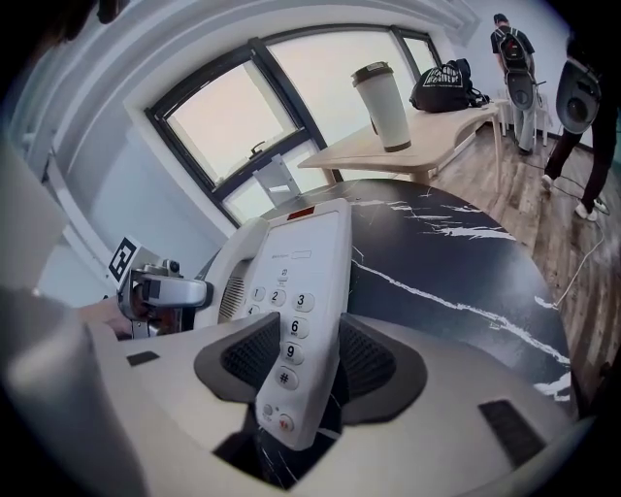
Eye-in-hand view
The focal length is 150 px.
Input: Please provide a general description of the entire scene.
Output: The photograph shows a bright room with white walls, dark-framed windows and a wood-patterned floor, viewed through a wide-angle lens. In the foreground, a gripper is positioned at a white telephone above a dark, marble-patterned round surface. Farther back, there is a light wooden table with items on it, and two people are standing on the right.
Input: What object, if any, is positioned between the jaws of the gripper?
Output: A white telephone with a numbered keypad is between the jaws of the gripper.
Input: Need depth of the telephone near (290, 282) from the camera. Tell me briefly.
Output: That's 11cm.
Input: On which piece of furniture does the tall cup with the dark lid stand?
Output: On the light wooden table.
